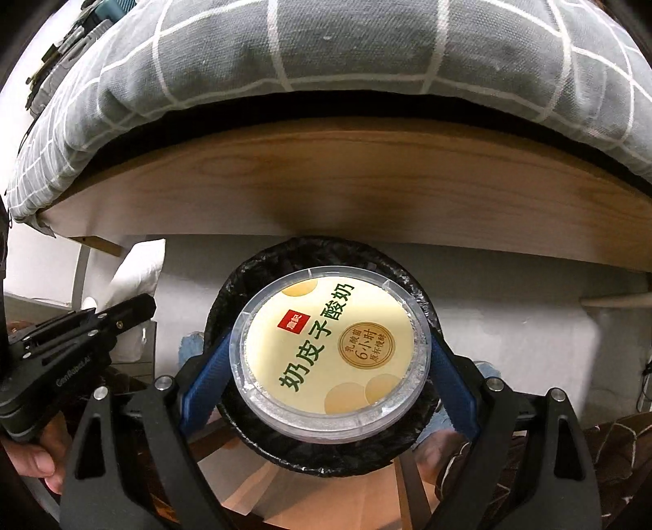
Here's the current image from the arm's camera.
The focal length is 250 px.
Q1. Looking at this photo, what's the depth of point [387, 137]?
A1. roughly 4.5 inches

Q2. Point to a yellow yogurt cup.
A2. [330, 351]

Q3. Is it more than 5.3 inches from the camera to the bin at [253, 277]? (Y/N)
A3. Y

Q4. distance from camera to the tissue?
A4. roughly 5.3 inches

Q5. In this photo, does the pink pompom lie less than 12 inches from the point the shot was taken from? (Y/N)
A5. not in frame

